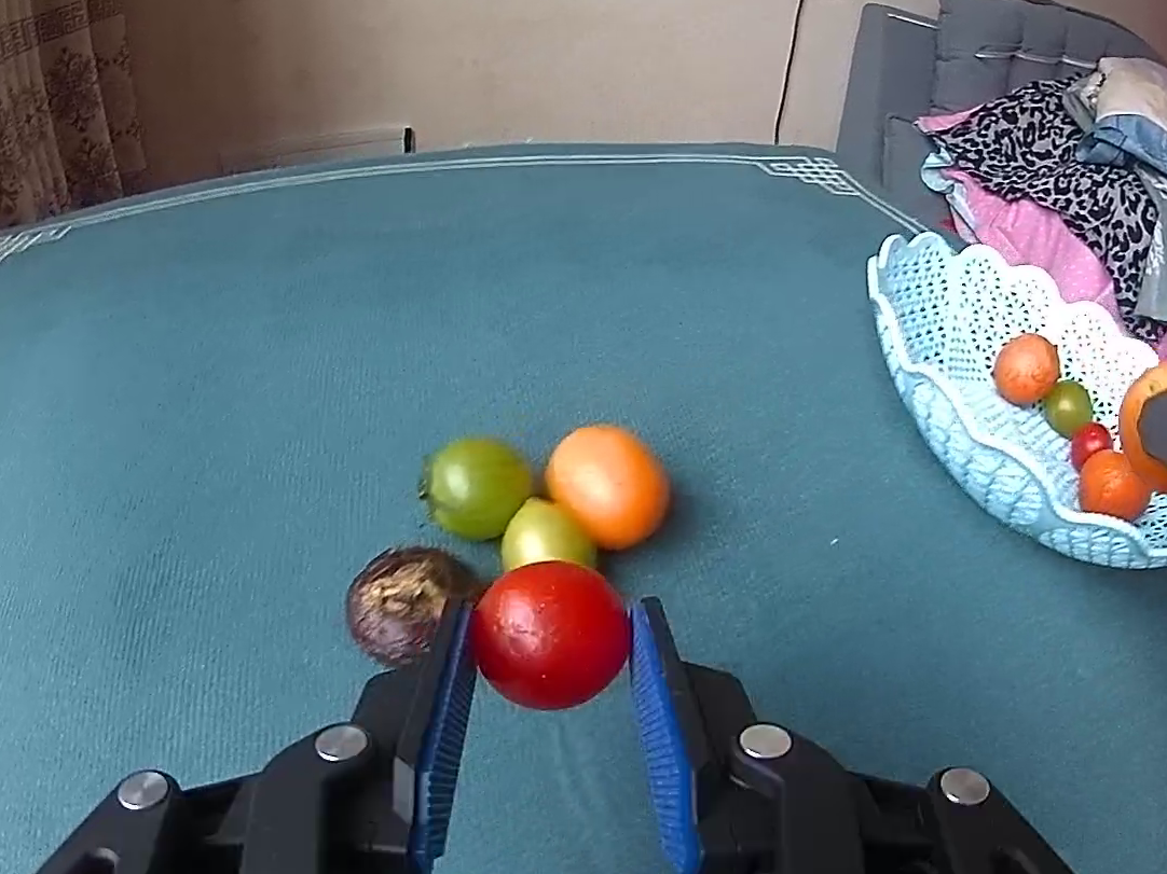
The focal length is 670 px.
Compared to 2 centimetres, is the green fruit at <474, 483> wider? Write 1 for yes and 0 for no. Answer: 1
In the real world, how wide is the red tomato at <551, 634>? [cm] No need to be exact. Don't use digits. Answer: three centimetres
The basket is how far from the camera? [cm] No need to be exact. Don't use digits. Answer: thirty-one centimetres
What distance separates the red tomato at <551, 634> from the green fruit at <474, 483>? [cm] No need to be exact. Don't use digits. Answer: ten centimetres
